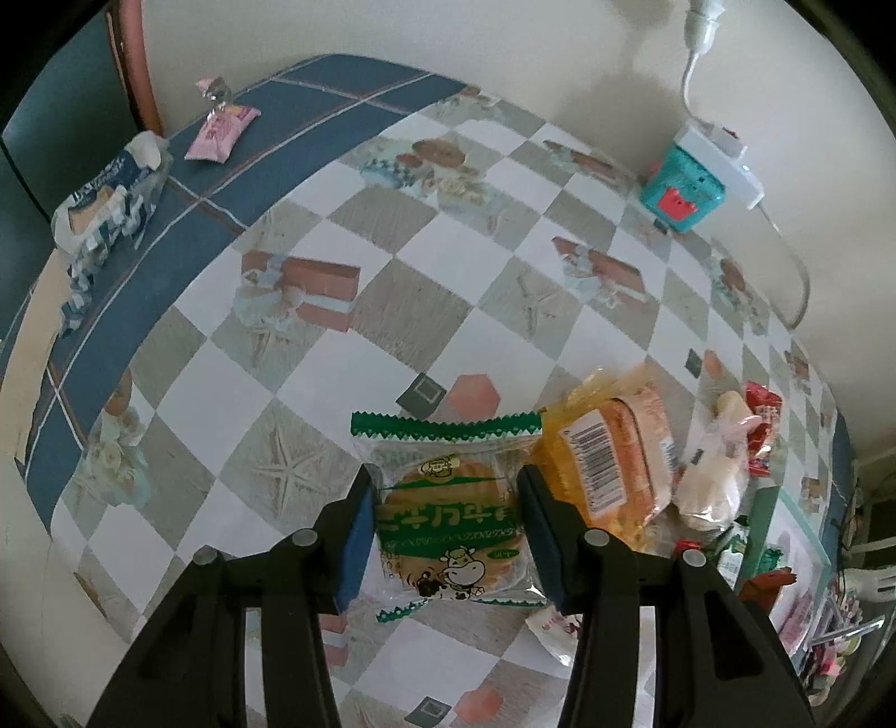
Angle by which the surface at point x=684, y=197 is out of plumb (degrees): 6
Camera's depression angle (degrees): 67
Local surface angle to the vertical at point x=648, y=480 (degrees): 67
